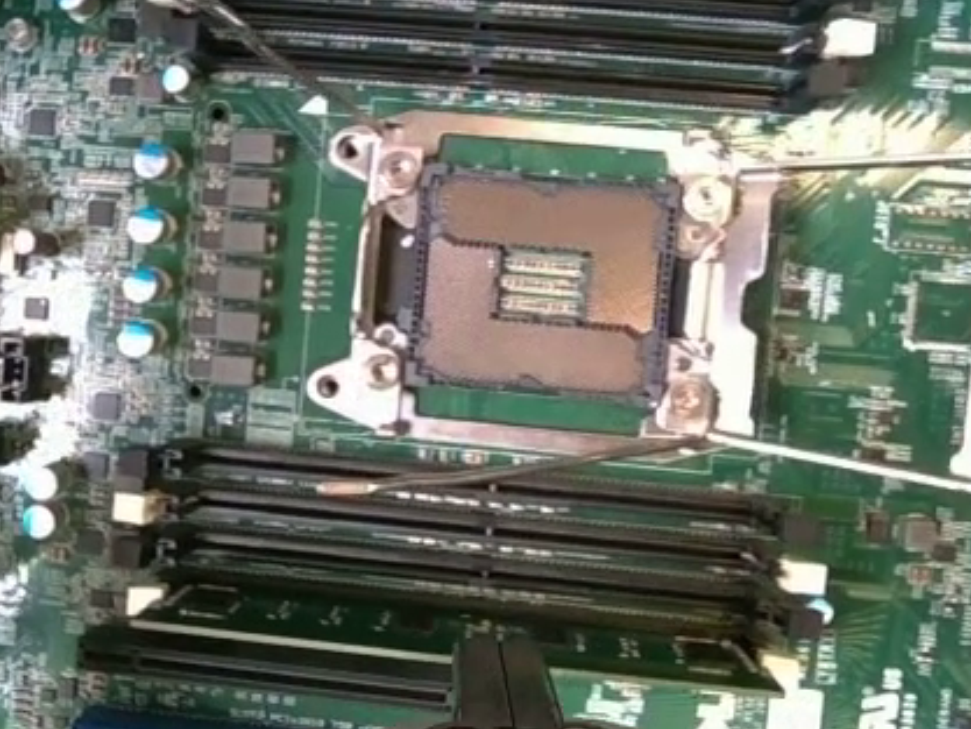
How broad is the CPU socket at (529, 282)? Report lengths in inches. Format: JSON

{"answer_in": 2}

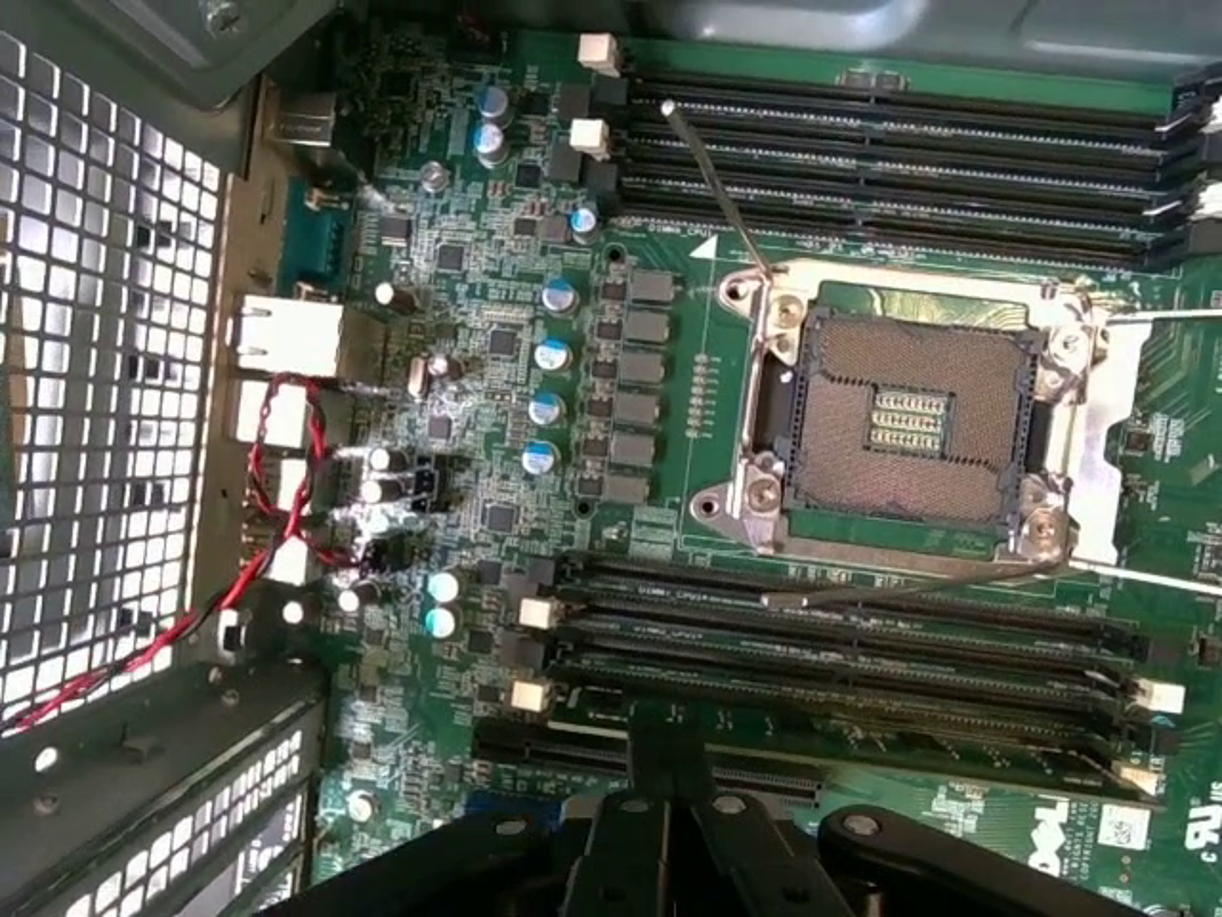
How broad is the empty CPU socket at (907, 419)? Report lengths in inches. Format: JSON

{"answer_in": 2}

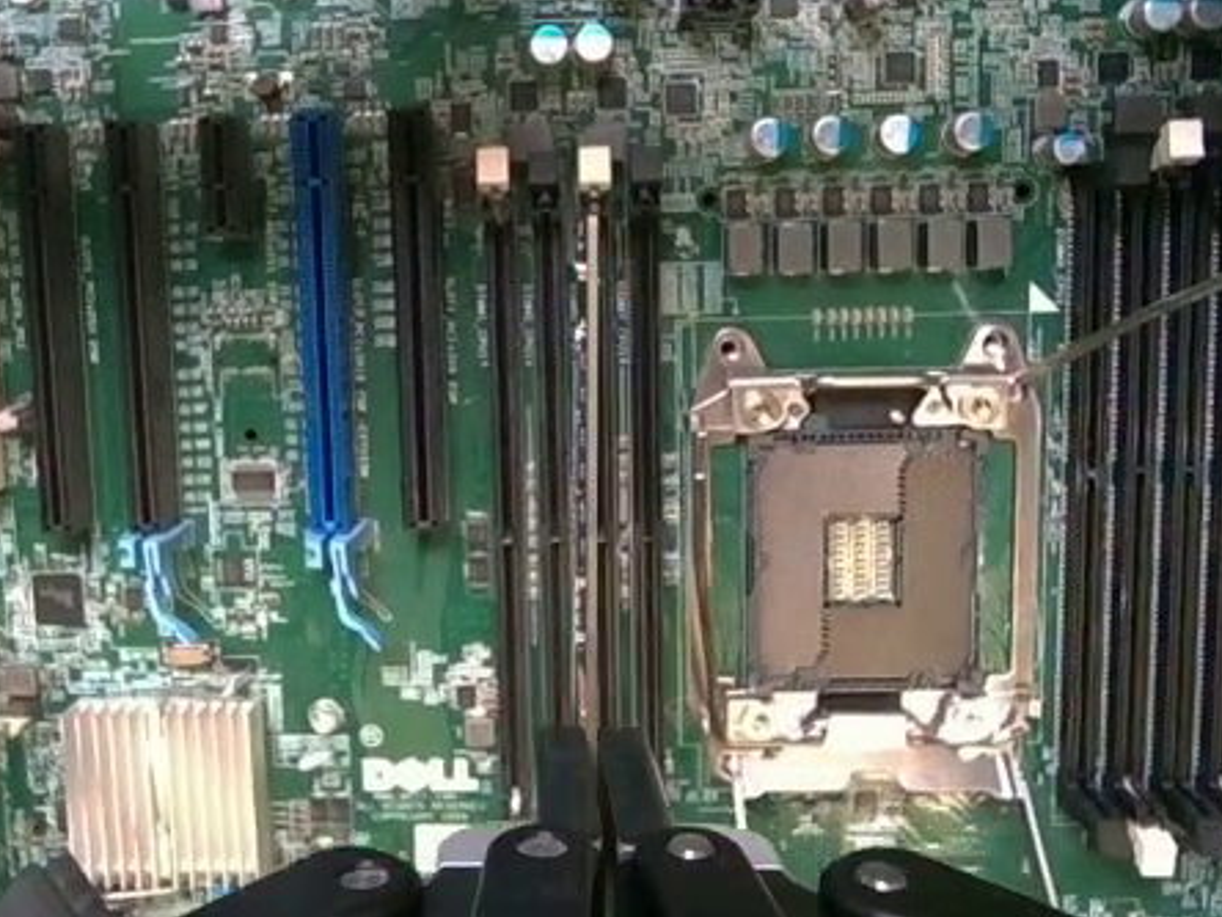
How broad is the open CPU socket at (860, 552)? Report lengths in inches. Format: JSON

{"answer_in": 3}

